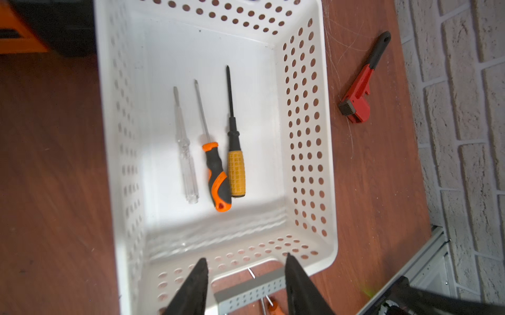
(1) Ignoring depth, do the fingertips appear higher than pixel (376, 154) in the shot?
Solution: No.
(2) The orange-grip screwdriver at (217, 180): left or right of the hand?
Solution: The answer is left.
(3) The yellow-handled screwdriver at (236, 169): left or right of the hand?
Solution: The answer is left.
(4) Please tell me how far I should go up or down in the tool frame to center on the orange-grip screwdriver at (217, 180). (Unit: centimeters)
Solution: The up/down move of the end effector in its own frame that lines it up with the orange-grip screwdriver at (217, 180) is 2.9 cm down.
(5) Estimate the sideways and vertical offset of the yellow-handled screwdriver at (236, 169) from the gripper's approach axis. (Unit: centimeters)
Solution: Move the gripper 1.4 cm left and 2.2 cm down.
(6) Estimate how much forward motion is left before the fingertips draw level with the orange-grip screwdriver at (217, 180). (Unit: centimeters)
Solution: The orange-grip screwdriver at (217, 180) is 12.1 cm ahead.
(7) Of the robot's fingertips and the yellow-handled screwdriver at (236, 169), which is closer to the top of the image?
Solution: The yellow-handled screwdriver at (236, 169) is nearer the top of the image than the robot's fingertips.
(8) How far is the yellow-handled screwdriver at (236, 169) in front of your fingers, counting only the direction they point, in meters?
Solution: 0.135 m along the approach axis.
